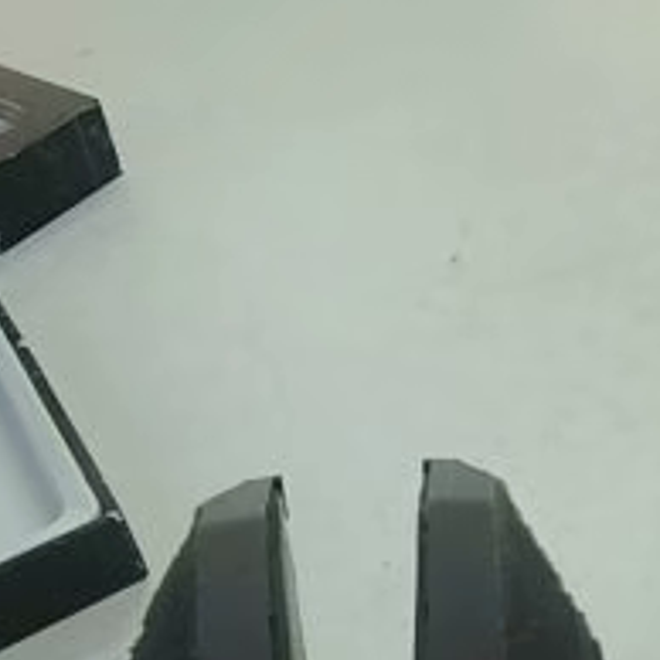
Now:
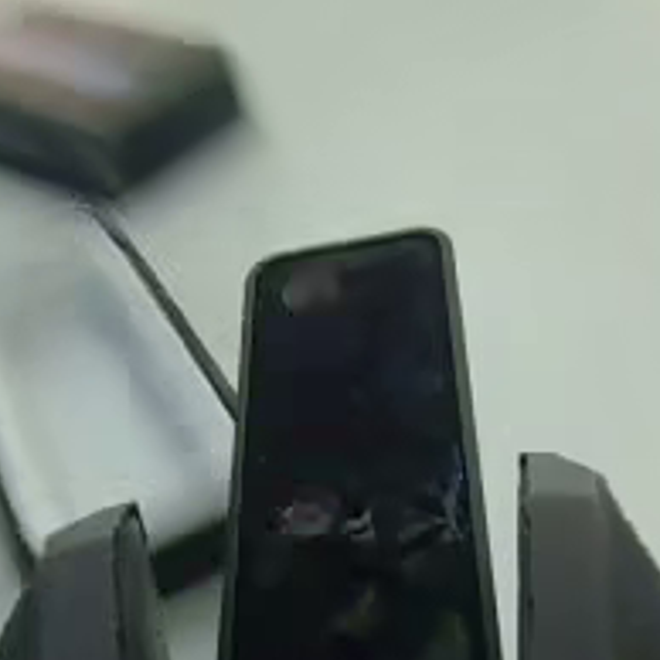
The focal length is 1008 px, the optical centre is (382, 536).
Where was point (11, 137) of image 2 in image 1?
out of view
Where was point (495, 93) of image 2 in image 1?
[344, 155]
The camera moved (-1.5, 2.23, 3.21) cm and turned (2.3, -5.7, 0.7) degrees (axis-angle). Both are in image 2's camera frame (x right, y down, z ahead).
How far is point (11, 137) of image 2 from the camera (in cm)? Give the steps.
Match in image 1: out of view, so can't triangulate
Estimated depth: about 31.2 cm
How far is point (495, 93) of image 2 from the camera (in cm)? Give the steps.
Match in image 1: (344, 155)
Lens distortion: small
With the camera's turn undone = (344, 155) rotated by (-2.3, 5.7, -0.7) degrees = (440, 200)
Shift in y = 200 - 93 = 107 px
Pixels from centre = 200 - 536 = -336 px
Depth = (focal length * move down - pixels from centre * move ahead) / shift = (1008 * 2.23 - (-336) * 3.21) / 107 = (2247.84 - (-1078.56)) / 107 = 3326.4 / 107 = 31.1 cm
